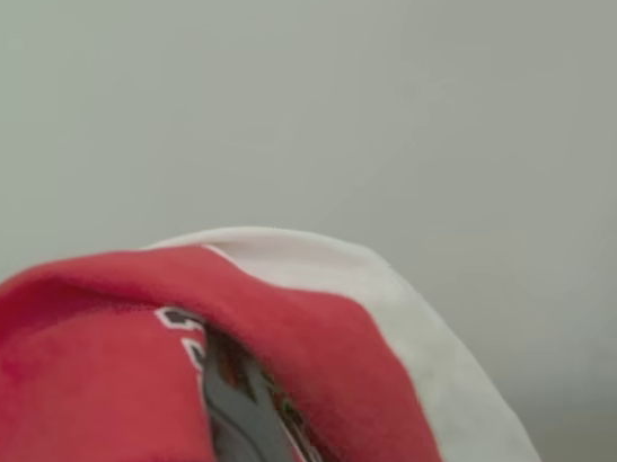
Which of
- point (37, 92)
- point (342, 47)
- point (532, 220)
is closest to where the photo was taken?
point (37, 92)

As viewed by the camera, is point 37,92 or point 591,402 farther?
point 591,402

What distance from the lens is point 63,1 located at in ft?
1.558

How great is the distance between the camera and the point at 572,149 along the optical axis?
0.723m

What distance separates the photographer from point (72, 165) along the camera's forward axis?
1.665 ft

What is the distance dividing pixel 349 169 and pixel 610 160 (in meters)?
0.341

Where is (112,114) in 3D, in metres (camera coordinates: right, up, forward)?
(-0.187, 0.112, 0.513)

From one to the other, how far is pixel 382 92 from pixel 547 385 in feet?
1.595

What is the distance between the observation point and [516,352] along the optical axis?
781 mm

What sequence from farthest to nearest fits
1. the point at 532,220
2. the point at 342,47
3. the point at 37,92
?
the point at 532,220, the point at 342,47, the point at 37,92

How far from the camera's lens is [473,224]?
0.701 metres

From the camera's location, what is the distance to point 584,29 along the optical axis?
0.685 meters

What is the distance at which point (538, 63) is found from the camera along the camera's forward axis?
67.4cm

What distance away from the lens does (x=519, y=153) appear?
27.42 inches

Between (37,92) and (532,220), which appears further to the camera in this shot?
(532,220)

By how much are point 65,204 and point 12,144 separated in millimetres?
73

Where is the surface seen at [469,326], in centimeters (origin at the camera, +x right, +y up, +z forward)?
(19.8, -12.2, 73.6)

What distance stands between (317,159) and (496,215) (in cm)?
24.2

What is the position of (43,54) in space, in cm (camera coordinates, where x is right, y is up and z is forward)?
(-23.8, 16.1, 47.7)

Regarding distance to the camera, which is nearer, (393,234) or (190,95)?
(190,95)

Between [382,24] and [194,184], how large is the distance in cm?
24.7

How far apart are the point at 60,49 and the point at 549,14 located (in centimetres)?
51.2

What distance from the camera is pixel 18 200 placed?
493 millimetres
